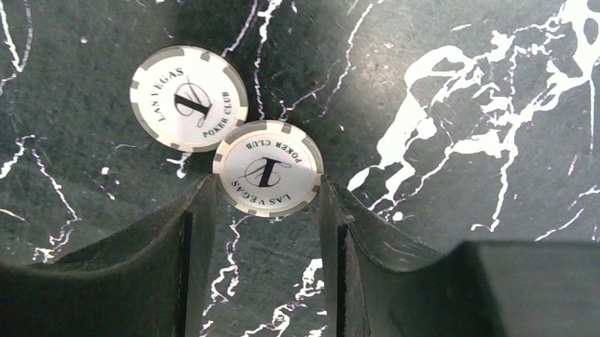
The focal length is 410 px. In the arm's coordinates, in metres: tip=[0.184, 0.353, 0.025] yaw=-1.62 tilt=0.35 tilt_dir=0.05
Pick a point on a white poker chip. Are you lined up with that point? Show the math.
White poker chip: at (187, 92)
Spot straight below the gripper: (267, 183)
Gap right in the picture ≈ -0.027 m
Gap up in the picture ≈ 0.034 m
Picture right, in the arm's axes = (cos(yaw), sin(yaw)) = (cos(-1.62), sin(-1.62)) = (-0.049, -0.999)
Picture up, in the arm's axes = (-sin(yaw), cos(yaw)) = (0.999, -0.049)
Move = gap right · picture right + gap up · picture up = -0.027 · (-0.049, -0.999) + 0.034 · (0.999, -0.049) = (0.035, 0.025) m
Target = tip + move = (0.184, 0.353) + (0.035, 0.025) = (0.219, 0.378) m
Distance to move = √(0.035² + 0.025²) = 0.043 m
Lined up (within 0.02 m)? 0.043 ≥ 0.02, so no
